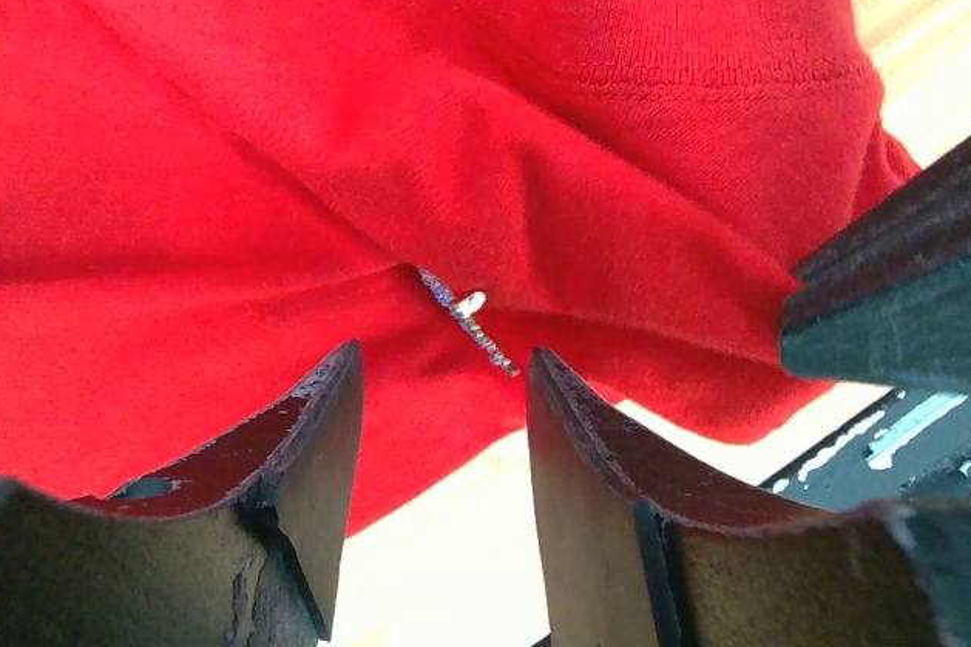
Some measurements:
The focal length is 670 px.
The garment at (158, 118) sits 16.3cm from the camera.
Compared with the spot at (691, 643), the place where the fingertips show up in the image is higher.
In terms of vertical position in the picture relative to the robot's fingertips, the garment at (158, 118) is further up.
